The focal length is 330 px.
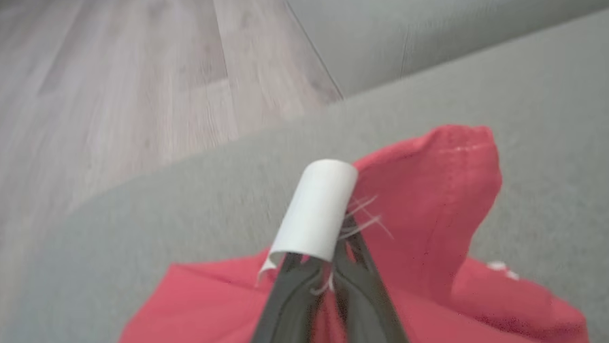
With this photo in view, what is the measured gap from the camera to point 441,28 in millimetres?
452

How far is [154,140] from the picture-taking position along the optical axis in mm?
956

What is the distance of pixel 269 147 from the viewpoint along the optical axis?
0.929 ft

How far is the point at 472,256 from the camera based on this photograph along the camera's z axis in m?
0.175

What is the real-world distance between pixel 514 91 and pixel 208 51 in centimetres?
114.0

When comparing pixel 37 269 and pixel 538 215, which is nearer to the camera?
pixel 538 215

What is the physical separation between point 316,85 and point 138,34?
929 millimetres

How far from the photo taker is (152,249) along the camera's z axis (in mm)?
240

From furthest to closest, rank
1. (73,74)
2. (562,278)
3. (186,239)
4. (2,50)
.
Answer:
(2,50)
(73,74)
(186,239)
(562,278)

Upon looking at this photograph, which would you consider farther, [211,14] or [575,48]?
[211,14]

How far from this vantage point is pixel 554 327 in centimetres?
12.8

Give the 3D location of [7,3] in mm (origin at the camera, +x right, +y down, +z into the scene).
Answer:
(-1920, -1086, 2254)

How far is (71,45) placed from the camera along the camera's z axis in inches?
60.06

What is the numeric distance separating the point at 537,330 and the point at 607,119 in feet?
0.574

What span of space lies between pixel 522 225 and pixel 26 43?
2180 mm

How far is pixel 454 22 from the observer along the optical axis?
1.479ft

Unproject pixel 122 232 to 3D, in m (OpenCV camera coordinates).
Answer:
(-0.139, 0.047, 0.259)
